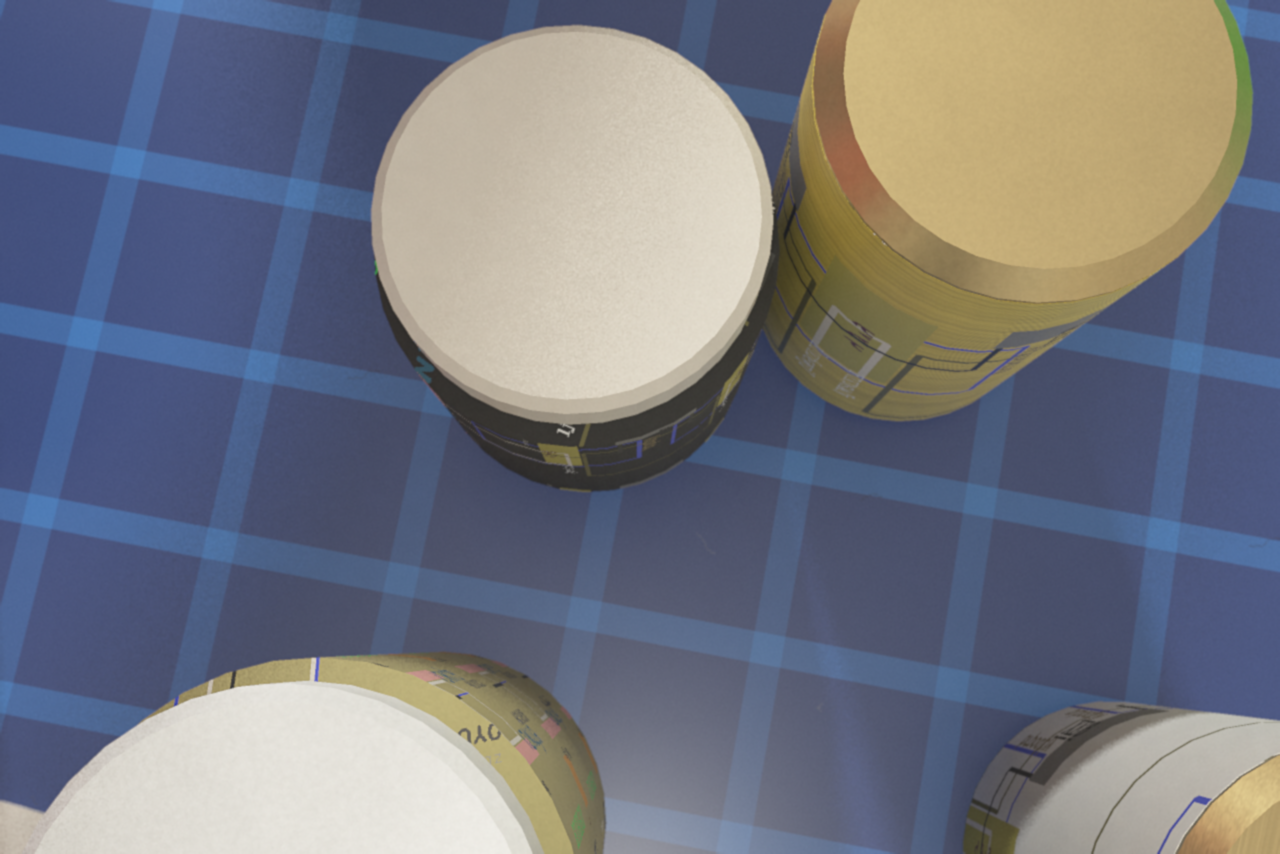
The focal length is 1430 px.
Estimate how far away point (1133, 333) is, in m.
0.330
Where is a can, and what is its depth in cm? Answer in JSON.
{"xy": [991, 184], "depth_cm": 20.8}
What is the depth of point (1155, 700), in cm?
31.7
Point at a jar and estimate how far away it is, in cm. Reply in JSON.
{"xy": [577, 252], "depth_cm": 22.9}
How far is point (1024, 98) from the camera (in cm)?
21.0
